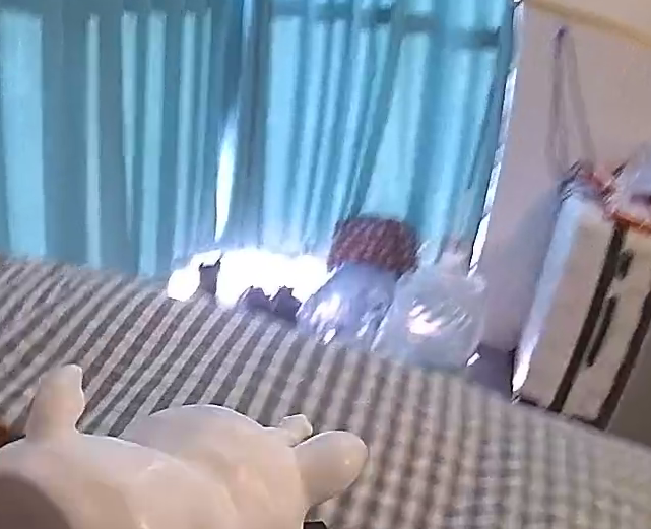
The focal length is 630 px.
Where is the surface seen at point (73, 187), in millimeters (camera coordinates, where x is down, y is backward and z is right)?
(-187, -1342, -561)

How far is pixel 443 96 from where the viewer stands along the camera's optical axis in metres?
2.126

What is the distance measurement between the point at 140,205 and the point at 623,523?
1523 mm

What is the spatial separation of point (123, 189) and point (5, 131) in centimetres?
48.5

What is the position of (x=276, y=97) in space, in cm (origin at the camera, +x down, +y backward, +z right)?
(-59.6, -220.3, -14.9)

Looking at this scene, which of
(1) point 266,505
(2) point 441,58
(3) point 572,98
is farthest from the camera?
(2) point 441,58

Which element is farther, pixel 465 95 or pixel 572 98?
pixel 465 95

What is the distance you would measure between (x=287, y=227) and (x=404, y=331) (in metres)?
0.975

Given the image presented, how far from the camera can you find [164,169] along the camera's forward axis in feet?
5.849

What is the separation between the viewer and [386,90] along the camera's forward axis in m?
2.150

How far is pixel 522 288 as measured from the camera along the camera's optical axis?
2.124 m

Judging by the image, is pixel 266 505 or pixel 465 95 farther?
pixel 465 95

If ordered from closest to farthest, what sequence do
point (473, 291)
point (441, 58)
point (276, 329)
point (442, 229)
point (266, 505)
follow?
point (266, 505), point (276, 329), point (473, 291), point (441, 58), point (442, 229)

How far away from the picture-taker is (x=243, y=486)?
3.62 inches

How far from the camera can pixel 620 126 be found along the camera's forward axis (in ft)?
6.120

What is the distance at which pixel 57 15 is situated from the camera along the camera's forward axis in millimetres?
1153

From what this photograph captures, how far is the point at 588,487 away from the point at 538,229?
1.744 m

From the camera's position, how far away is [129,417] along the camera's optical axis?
0.426 meters

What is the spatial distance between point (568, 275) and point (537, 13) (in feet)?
2.777

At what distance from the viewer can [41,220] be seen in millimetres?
1250

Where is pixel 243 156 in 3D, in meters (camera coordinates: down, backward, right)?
(-0.394, -2.266, -0.287)

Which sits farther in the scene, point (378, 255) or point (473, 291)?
point (378, 255)

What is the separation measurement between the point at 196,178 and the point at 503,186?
3.381 ft
